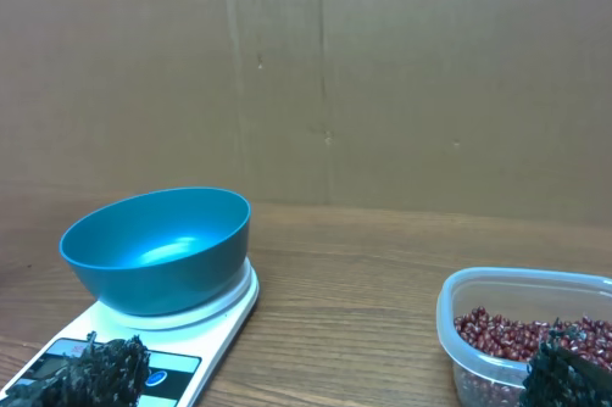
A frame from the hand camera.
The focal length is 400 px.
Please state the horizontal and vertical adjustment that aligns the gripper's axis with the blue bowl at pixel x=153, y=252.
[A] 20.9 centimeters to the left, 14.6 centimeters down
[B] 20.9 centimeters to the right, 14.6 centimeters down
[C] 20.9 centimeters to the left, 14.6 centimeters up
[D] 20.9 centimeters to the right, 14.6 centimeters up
A
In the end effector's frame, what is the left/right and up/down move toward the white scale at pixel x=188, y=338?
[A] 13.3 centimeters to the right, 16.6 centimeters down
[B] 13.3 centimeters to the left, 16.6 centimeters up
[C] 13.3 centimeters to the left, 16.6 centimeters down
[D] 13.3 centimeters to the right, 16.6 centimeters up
C
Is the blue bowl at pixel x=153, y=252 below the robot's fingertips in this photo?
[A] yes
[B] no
B
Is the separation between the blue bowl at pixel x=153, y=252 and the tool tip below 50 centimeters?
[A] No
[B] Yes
B
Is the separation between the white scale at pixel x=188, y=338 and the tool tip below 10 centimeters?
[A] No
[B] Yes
A
